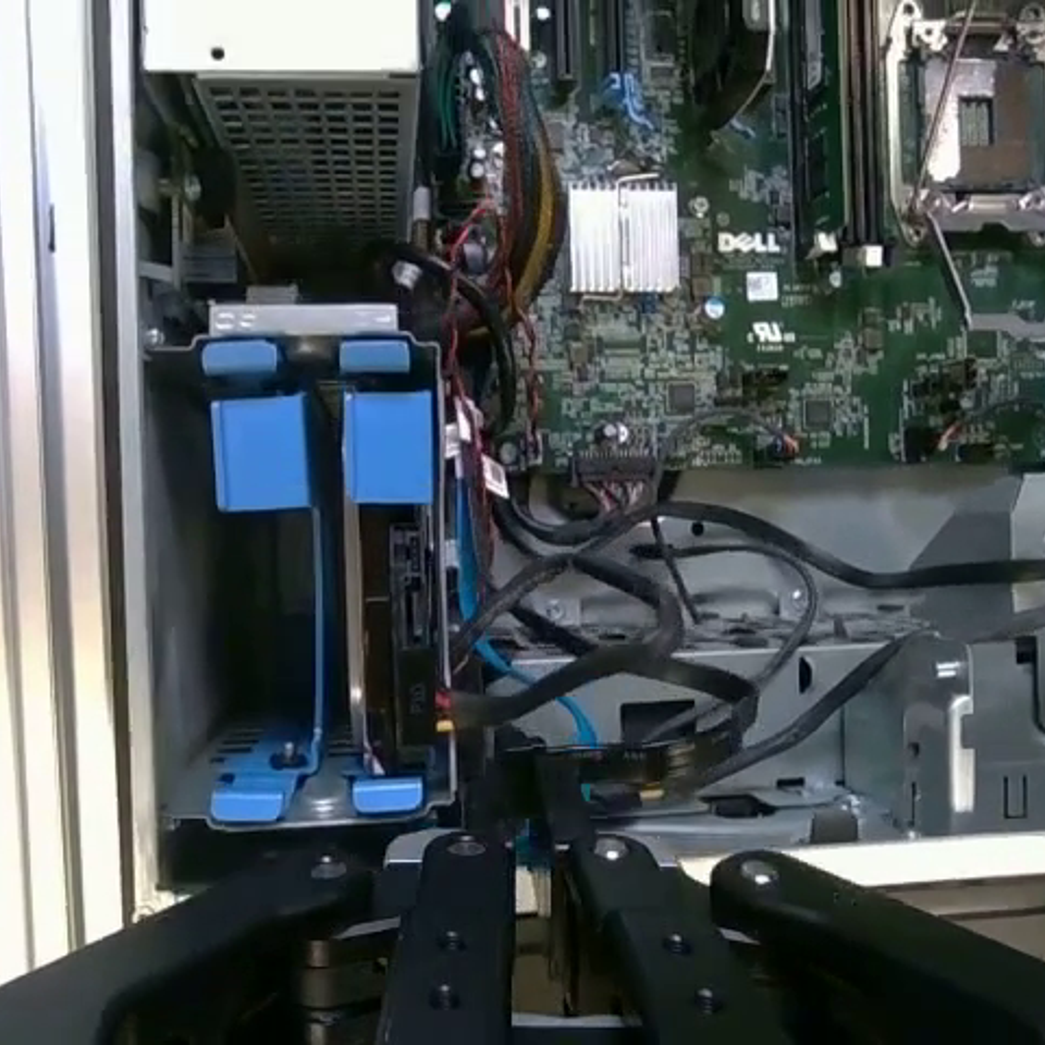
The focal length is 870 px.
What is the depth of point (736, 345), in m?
0.352
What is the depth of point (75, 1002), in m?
0.076
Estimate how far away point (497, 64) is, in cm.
27.4
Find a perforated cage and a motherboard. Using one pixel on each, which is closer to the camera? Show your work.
Perforated cage: pixel (323, 146), depth ≈ 22.9 cm
Motherboard: pixel (858, 216), depth ≈ 34.3 cm
Comparison: 22.9 < 34.3
Closer: perforated cage
